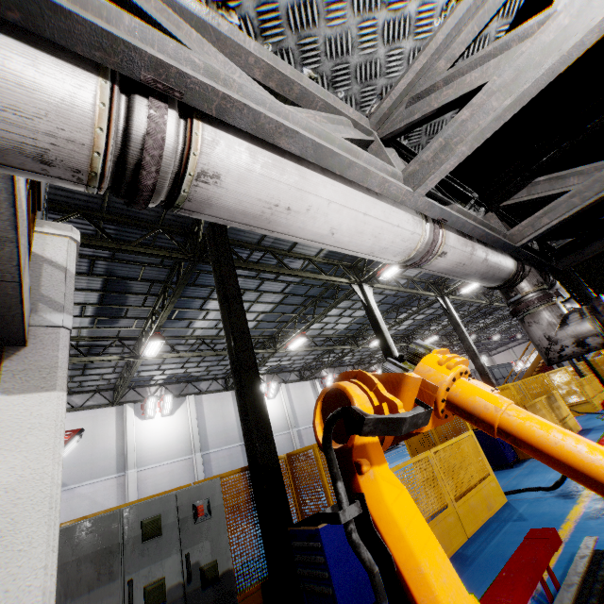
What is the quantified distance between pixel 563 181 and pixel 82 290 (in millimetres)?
12640

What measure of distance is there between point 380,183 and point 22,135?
62.9 inches

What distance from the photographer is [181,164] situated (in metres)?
1.20

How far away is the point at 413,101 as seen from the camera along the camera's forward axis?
202cm

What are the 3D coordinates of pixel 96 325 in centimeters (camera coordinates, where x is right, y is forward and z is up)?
(-860, 1266, -97)

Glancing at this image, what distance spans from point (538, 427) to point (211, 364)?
70.2 feet

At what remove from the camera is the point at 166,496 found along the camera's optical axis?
14.1 ft

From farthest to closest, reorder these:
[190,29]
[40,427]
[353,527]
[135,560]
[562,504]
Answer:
[562,504]
[135,560]
[40,427]
[190,29]
[353,527]

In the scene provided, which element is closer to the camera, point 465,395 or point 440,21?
point 465,395

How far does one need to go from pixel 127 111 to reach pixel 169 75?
0.63 ft

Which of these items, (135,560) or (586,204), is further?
(135,560)

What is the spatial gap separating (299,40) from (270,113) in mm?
860

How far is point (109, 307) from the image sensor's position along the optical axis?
1181 centimetres

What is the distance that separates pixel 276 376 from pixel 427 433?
20.0 meters

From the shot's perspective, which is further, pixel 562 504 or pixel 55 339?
pixel 562 504

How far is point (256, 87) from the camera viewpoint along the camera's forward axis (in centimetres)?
141

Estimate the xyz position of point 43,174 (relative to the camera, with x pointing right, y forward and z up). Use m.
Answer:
(-0.91, 1.06, 0.45)

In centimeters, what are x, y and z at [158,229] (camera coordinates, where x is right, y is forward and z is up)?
(-423, 888, 212)

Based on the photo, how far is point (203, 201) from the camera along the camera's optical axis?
4.38ft

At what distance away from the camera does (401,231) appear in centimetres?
210

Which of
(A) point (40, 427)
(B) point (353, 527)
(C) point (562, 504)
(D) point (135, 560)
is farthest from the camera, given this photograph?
(C) point (562, 504)

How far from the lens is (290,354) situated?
23.9m

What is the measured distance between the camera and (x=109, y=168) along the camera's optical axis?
1.10 meters
